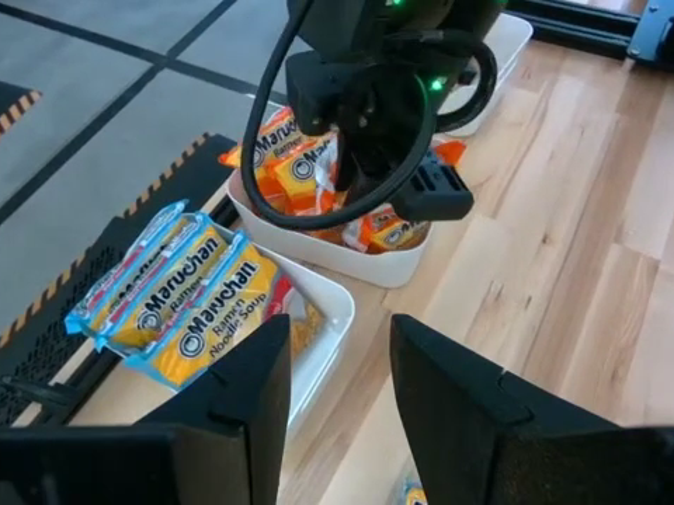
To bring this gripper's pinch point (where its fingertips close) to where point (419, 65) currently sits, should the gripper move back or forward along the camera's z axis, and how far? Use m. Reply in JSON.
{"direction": "forward", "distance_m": 0.171}

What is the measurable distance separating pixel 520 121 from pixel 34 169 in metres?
1.796

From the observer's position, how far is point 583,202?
0.505m

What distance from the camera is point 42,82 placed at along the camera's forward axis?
1957 millimetres

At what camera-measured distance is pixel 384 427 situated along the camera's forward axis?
38.6 cm

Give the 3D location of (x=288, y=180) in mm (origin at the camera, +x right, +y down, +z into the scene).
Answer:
(-46, -67, 421)

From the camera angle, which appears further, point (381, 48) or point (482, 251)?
point (482, 251)

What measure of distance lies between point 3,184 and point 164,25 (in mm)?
1075

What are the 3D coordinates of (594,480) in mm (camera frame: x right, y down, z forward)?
(24, 22, 45)

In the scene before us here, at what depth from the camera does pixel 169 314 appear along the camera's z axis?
343mm

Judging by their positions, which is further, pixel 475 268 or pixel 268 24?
pixel 268 24

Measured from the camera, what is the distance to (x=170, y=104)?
1836mm

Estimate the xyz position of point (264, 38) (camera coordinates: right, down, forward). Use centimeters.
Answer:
(-32.9, -96.8, 203.8)

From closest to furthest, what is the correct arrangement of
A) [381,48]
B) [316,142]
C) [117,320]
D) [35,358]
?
[381,48]
[117,320]
[316,142]
[35,358]

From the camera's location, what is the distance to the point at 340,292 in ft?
1.217

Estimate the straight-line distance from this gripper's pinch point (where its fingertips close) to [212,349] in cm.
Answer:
26.4

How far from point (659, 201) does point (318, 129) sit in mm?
407

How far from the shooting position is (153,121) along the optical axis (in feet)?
5.855

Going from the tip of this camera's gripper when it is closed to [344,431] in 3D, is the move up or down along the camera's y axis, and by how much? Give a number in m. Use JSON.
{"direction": "down", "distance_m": 0.131}

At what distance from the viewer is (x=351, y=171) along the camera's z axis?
0.387 meters

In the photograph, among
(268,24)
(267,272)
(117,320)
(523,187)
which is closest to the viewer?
(117,320)

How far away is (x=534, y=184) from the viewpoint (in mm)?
522

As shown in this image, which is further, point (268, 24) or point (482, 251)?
point (268, 24)

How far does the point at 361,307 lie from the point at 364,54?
25.7 centimetres

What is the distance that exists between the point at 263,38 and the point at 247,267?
6.412 feet

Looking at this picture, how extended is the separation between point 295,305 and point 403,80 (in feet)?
0.661

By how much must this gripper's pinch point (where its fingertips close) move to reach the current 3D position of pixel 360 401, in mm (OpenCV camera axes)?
(19, 110, 288)
